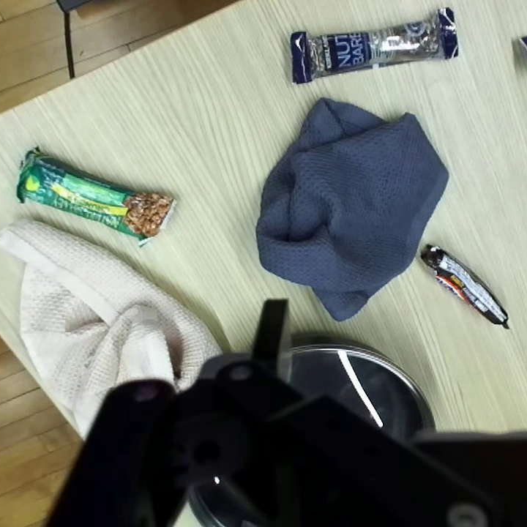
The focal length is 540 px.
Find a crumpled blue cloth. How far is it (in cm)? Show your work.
Position in the image: (358, 198)
Endpoints: (298, 284), (407, 113)
Span in pixels = sqrt((407 - 298)**2 + (284 - 113)**2) = 203 px
Actual span ~ 20.0 cm
Depth = focal length * actual span / span in pixels = 540 * 20.0 / 203 = 53.2 cm
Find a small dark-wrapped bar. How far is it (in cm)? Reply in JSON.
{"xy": [466, 288], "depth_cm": 59.9}
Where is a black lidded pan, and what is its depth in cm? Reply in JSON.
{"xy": [351, 387], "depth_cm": 63.7}
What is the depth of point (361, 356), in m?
0.560
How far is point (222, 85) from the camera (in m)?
0.509
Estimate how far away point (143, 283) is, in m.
0.534
